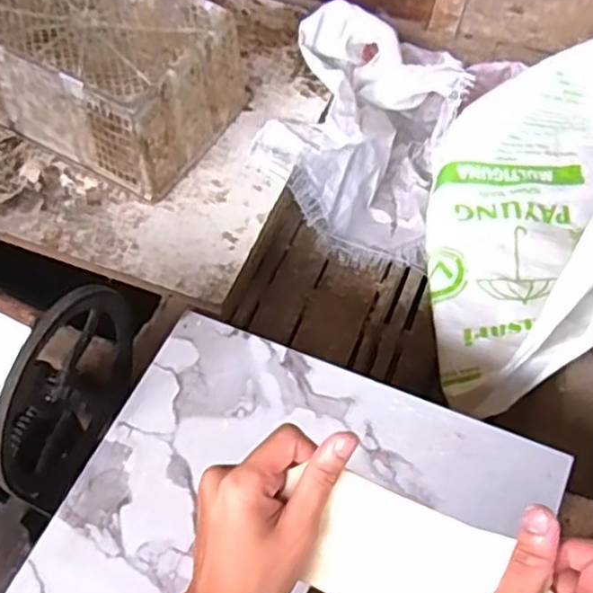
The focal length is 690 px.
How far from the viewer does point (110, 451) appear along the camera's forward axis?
29.52 inches

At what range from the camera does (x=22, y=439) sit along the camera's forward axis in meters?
0.748

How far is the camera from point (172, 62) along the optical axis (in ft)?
4.061

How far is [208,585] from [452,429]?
483 millimetres

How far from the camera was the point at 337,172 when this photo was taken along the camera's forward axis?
4.606 ft

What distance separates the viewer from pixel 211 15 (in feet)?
4.356

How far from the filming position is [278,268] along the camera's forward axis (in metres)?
1.427

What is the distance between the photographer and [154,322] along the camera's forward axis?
115.0 cm

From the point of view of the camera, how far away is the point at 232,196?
4.256ft

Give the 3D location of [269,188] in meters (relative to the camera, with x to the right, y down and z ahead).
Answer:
(-0.050, -0.178, 1.320)

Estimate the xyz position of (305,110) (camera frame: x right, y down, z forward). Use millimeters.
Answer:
(15, -336, 1445)

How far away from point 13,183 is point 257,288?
0.479 m

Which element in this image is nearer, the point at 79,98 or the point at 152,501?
the point at 152,501

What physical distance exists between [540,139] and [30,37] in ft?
2.989

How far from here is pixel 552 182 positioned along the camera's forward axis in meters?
1.326

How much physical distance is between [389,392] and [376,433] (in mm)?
60

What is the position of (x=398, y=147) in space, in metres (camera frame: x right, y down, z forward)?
(0.218, -0.298, 1.609)

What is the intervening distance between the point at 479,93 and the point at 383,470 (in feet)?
2.946

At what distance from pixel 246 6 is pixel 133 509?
4.002 ft

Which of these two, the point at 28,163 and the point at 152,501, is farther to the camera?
the point at 28,163
